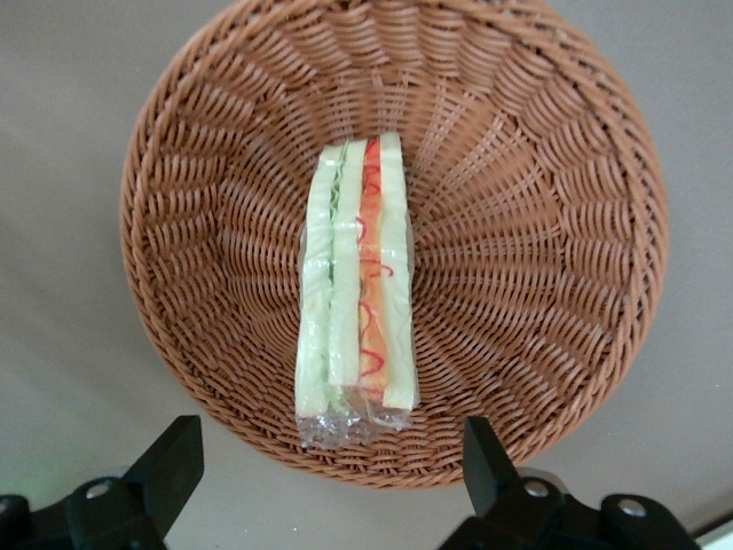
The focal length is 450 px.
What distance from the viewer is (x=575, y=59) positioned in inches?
7.54

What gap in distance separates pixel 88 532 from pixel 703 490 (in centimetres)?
37.9

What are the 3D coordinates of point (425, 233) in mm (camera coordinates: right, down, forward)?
(34, -29, 271)

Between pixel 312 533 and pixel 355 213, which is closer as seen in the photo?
pixel 355 213

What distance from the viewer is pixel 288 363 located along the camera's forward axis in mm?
317

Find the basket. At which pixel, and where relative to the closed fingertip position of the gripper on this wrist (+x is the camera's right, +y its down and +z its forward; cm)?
(538, 229), offset (11.1, -8.2, 9.5)

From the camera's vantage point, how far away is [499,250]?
0.873 feet

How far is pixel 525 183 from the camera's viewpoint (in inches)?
9.92

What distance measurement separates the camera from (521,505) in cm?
9.8

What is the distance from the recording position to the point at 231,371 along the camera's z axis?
29.9 cm

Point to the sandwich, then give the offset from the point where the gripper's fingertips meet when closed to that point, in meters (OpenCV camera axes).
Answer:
[353,311], offset (0.005, -0.040, 0.027)

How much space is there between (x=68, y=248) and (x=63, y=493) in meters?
0.27

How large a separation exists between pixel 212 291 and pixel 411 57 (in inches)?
7.51

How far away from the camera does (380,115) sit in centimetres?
25.2

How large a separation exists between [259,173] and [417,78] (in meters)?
0.11

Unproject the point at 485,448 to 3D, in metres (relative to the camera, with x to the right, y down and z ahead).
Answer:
(0.032, 0.047, 0.124)

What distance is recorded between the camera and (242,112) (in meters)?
0.26

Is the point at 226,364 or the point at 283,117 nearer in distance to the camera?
the point at 283,117

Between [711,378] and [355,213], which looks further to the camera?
[711,378]
